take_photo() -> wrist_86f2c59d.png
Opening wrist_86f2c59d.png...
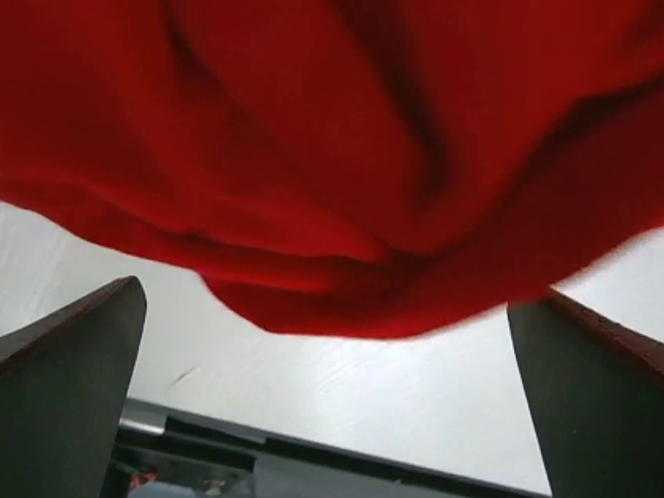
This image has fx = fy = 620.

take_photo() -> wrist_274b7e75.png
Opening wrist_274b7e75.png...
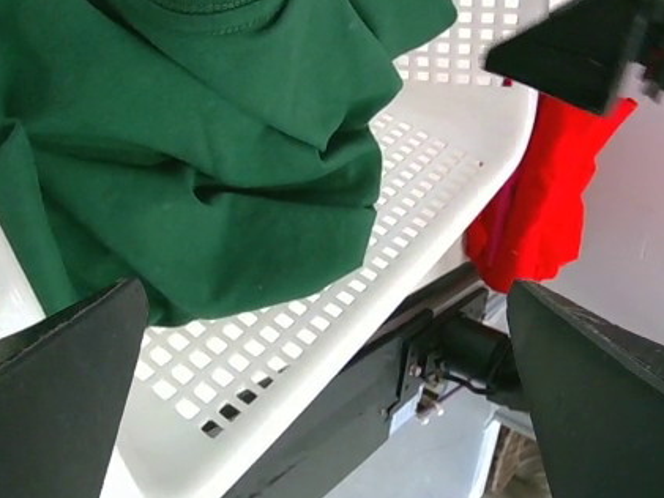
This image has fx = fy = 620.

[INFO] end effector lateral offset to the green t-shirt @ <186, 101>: Left by 53 mm
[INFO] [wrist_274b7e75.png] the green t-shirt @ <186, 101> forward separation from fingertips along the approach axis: 101 mm
